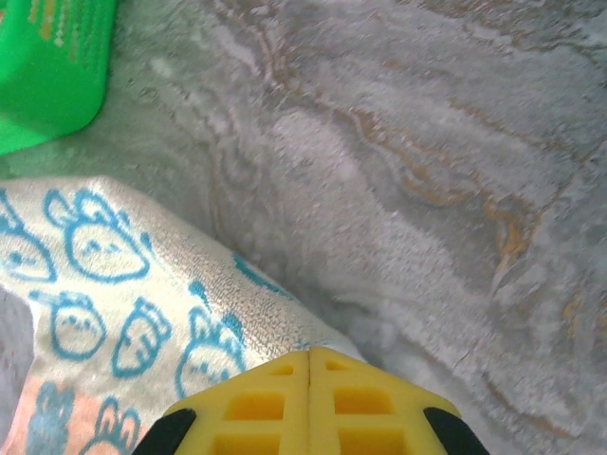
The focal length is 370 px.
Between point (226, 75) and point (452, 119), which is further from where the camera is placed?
point (226, 75)

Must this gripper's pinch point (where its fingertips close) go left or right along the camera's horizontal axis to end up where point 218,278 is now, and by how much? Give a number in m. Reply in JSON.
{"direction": "left", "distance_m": 0.040}

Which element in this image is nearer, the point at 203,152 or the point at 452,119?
the point at 452,119

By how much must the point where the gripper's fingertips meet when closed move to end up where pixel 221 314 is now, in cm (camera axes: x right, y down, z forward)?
(-3.7, 0.2, 6.7)

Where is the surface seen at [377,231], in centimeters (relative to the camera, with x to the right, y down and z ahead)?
(4.0, 0.2, 20.5)

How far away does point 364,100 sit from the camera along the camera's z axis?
0.229 m

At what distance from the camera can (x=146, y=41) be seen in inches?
12.94

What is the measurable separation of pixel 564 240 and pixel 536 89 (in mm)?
81

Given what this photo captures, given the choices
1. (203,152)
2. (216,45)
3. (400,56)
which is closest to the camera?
(400,56)

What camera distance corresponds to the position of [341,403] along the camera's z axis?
7.1cm

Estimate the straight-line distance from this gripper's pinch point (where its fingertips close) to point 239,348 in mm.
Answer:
123

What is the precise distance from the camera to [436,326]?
182 millimetres

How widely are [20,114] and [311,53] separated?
0.228 m

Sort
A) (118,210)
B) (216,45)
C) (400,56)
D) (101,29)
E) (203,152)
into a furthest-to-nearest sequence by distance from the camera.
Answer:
(101,29)
(216,45)
(203,152)
(400,56)
(118,210)

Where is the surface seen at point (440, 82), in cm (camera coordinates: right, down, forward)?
(7.8, -8.4, 21.2)

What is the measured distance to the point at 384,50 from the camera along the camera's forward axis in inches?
9.12

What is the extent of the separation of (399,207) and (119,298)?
0.604 ft

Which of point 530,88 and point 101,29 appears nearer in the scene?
point 530,88

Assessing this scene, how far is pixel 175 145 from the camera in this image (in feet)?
0.925

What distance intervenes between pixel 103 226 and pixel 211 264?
2.90 inches

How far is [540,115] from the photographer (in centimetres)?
18.7

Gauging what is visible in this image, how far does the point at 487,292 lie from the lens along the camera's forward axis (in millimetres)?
177

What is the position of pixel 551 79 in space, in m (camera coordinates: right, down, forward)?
(0.128, -0.077, 0.190)

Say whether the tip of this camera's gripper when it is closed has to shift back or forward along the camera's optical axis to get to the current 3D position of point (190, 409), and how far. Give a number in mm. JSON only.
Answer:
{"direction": "back", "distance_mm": 29}

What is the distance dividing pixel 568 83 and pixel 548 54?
0.020m

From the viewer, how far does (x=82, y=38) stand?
304 millimetres

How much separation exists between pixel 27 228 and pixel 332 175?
17.4 cm
